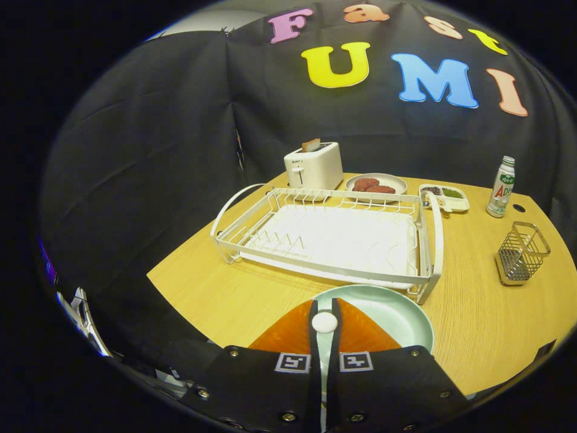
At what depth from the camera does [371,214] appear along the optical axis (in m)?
0.462

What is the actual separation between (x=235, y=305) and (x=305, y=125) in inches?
32.66

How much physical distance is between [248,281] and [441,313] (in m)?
0.350

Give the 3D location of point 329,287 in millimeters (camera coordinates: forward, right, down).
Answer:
(309, 66, 139)

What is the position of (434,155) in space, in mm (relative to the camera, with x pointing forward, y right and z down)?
(626, 595, -312)

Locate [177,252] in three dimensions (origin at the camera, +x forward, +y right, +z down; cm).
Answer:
(52.9, -35.0, 11.7)

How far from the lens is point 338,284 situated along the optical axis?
0.308 meters

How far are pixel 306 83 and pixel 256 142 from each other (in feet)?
1.381

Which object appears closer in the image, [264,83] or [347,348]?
[347,348]

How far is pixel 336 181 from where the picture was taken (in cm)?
62.1

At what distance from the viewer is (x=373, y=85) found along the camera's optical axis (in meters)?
0.584

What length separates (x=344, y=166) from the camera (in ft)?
2.758

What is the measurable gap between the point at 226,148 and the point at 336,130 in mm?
557

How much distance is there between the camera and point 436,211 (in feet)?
0.694

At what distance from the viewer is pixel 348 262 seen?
34.7 centimetres

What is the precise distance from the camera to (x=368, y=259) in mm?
340

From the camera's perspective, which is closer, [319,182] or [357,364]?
[357,364]

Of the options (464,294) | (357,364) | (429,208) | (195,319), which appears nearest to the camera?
(357,364)

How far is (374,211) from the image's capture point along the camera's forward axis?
1.546ft

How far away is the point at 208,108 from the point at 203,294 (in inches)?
36.37

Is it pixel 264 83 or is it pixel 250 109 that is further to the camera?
pixel 250 109

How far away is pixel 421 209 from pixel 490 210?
0.932 ft

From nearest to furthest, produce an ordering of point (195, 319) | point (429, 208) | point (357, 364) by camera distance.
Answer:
1. point (357, 364)
2. point (195, 319)
3. point (429, 208)
